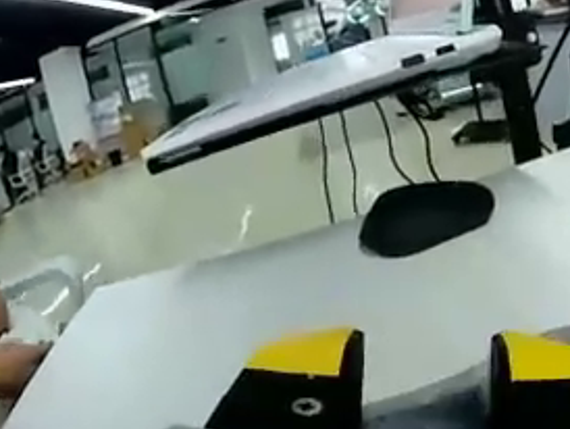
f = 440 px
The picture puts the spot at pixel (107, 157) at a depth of 596.6 cm.
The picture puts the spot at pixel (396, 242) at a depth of 29.7 cm.
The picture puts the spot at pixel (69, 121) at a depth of 573.4 cm.
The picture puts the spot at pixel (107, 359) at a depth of 29.3 cm.
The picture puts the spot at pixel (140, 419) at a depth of 22.3 cm.
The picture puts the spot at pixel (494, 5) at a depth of 37.3 cm.
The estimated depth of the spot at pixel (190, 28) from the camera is 513.2 cm.
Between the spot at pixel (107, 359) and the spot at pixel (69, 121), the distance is 636.0 cm.
